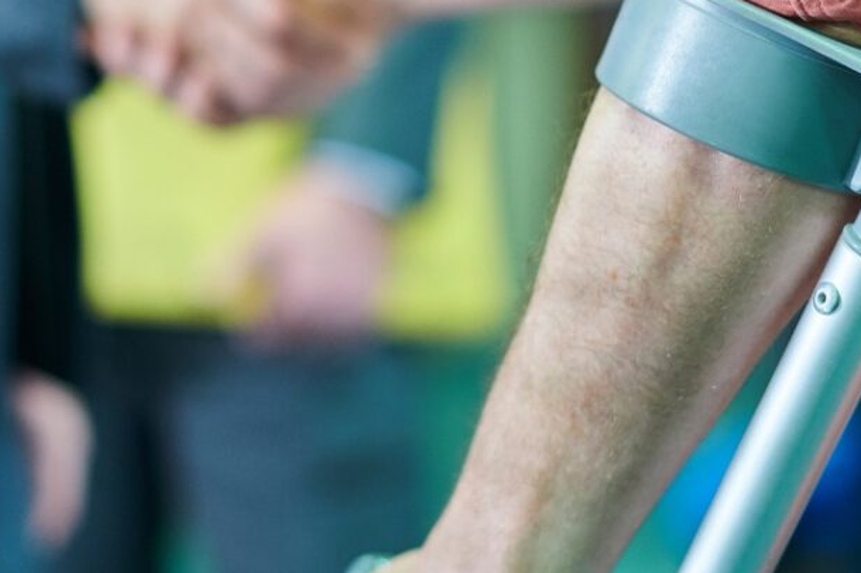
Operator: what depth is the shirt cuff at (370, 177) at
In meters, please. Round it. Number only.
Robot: 1.6
